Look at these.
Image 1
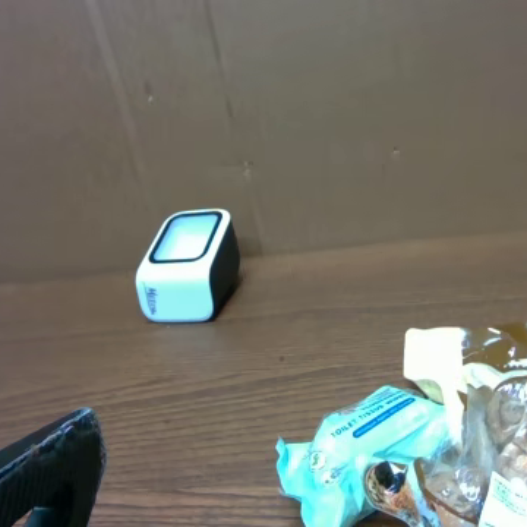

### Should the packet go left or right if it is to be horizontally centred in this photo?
left

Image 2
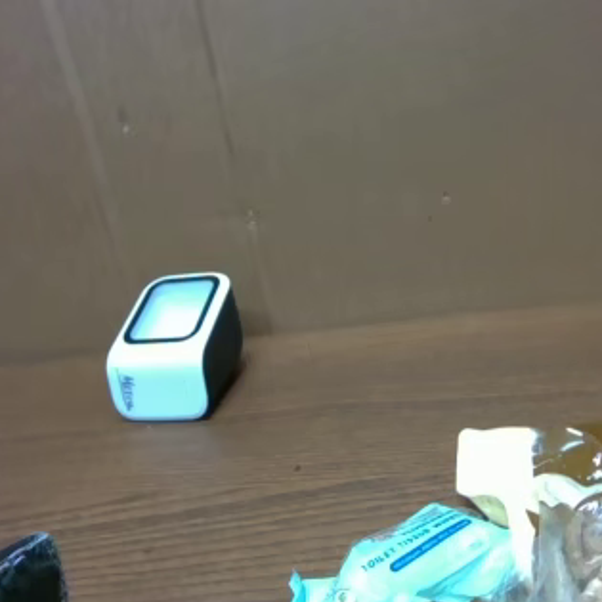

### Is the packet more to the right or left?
right

